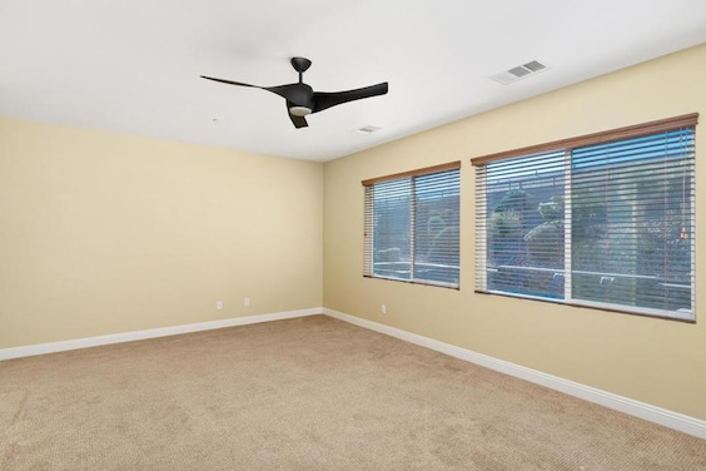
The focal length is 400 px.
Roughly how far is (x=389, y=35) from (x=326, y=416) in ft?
8.95

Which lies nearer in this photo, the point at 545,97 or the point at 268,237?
the point at 545,97

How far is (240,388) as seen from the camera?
3.53 meters

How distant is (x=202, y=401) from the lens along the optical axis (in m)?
3.27

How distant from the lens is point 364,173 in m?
5.93

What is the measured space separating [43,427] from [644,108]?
4923 mm

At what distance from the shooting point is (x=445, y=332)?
4.59 meters

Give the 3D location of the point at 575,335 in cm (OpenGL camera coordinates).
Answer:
(188, -84, -339)

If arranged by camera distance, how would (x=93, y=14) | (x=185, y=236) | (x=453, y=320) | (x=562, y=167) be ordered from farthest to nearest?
(x=185, y=236), (x=453, y=320), (x=562, y=167), (x=93, y=14)

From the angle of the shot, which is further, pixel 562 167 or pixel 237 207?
pixel 237 207

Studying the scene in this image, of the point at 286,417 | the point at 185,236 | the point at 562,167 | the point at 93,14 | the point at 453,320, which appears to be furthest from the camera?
the point at 185,236

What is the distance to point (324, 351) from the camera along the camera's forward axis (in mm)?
4660

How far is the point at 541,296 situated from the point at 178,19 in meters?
3.62

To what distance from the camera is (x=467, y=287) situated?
171 inches

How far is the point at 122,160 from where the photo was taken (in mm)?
5041

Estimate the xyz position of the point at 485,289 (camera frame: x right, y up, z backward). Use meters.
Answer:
(1.39, -0.57, -4.23)

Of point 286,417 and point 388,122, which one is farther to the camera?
point 388,122

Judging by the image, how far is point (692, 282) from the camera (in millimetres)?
2793

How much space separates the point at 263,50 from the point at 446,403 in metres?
3.01

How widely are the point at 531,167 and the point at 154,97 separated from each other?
3602 mm

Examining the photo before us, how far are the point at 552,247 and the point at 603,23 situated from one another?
187 cm

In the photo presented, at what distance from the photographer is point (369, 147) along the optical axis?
576cm

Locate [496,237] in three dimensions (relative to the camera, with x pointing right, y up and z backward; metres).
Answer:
(1.48, -0.02, -4.14)
